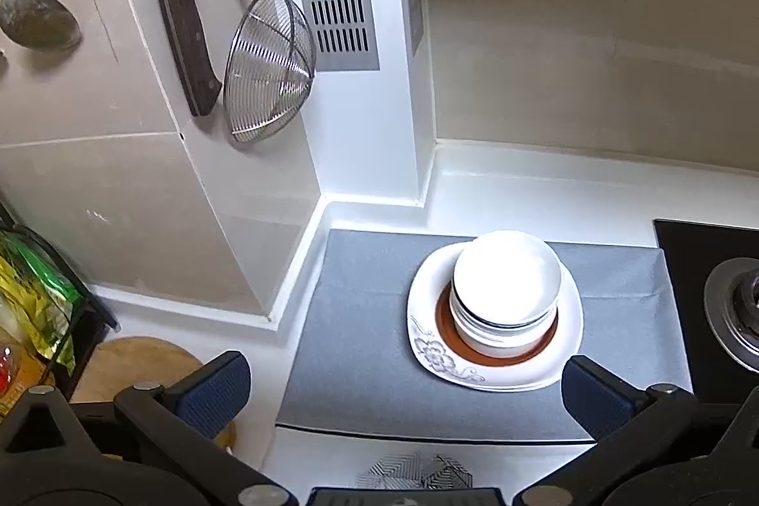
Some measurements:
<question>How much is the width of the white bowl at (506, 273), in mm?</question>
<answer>It measures about 118 millimetres.</answer>
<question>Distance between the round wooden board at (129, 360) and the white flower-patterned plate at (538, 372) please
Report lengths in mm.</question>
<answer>About 526 millimetres apart.</answer>
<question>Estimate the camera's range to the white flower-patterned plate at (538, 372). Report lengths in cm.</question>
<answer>Maybe 52.1 centimetres.</answer>
